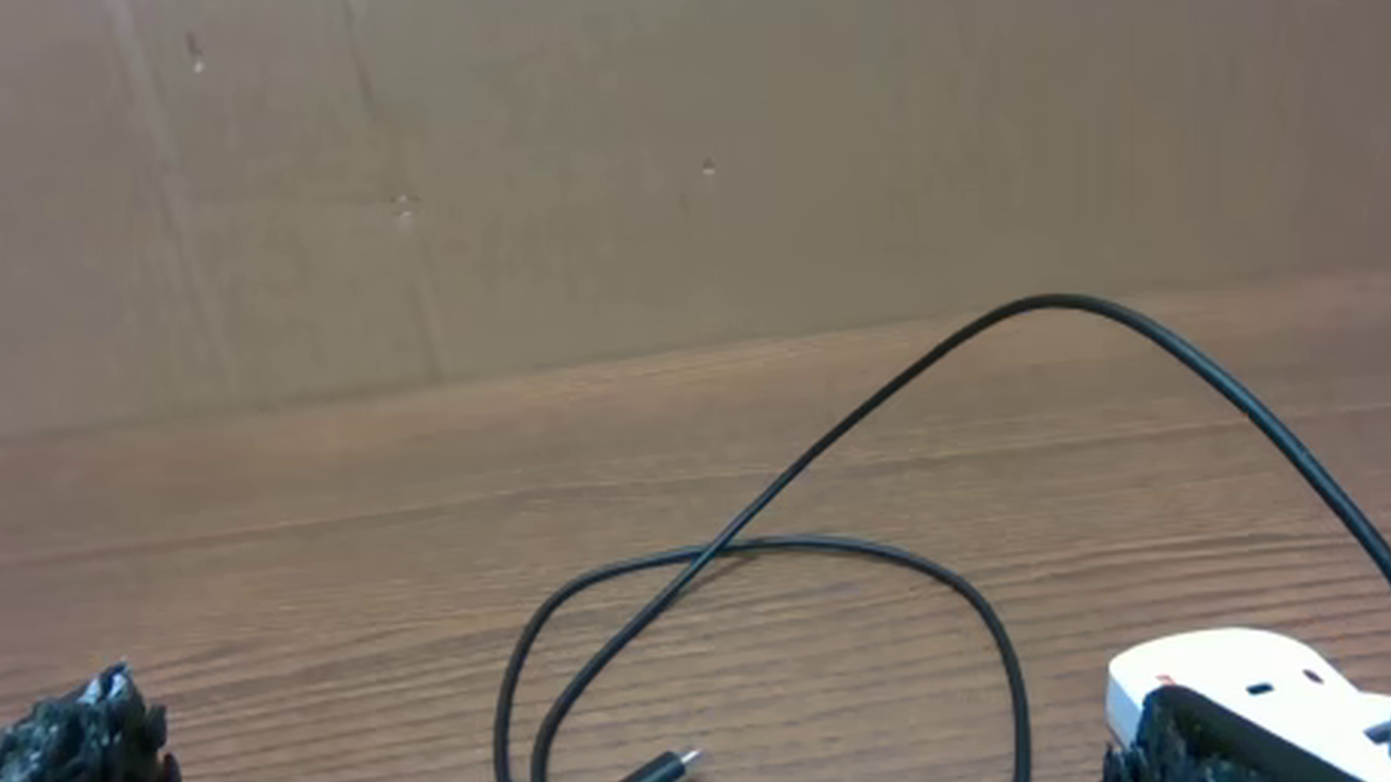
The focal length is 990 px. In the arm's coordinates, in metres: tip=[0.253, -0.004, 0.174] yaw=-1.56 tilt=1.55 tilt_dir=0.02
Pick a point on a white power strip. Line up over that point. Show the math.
White power strip: pixel (1250, 668)
Spot straight below the gripper: below the image
Gap right in the image: about 0.157 m
Gap up in the image: about 0.158 m
Image right, in the arm's axes = (cos(yaw), sin(yaw)) = (cos(-1.56), sin(-1.56)) = (0.011, -1.000)
Image up, in the arm's axes = (-sin(yaw), cos(yaw)) = (1.000, 0.011)
Move = gap right * image right + gap up * image up = 0.157 * (0.011, -1.000) + 0.158 * (1.000, 0.011) = (0.160, -0.155) m
New position = tip + move = (0.253, -0.004) + (0.160, -0.155) = (0.413, -0.159) m
Length of the move = sqrt(0.160^2 + (-0.155)^2) = 0.223 m
Lined up to begin with (within 0.02 m)? 0.223 >= 0.02, so no
